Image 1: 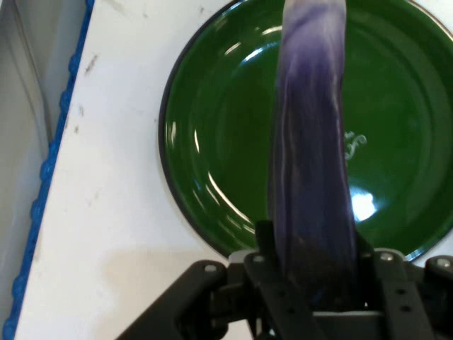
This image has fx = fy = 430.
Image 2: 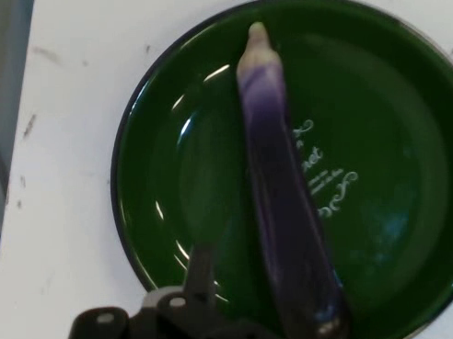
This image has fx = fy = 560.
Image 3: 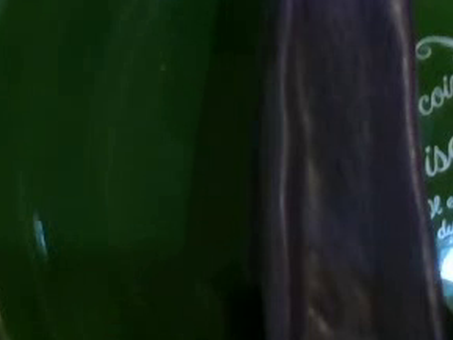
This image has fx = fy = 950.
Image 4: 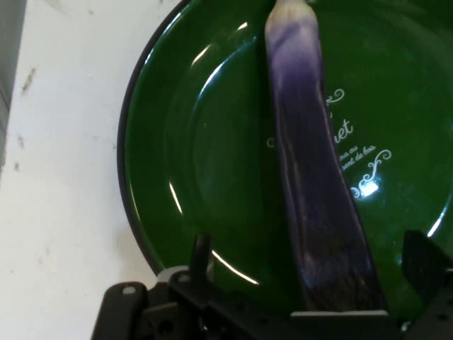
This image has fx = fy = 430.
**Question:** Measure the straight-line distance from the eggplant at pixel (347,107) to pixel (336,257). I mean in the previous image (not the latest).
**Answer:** About 2.5cm.

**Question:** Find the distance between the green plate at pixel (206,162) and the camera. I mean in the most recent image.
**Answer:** About 25.4cm.

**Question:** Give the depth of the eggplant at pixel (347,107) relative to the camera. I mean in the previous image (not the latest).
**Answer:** About 16.0cm.

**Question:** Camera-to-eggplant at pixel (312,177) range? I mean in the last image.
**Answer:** About 21.1cm.

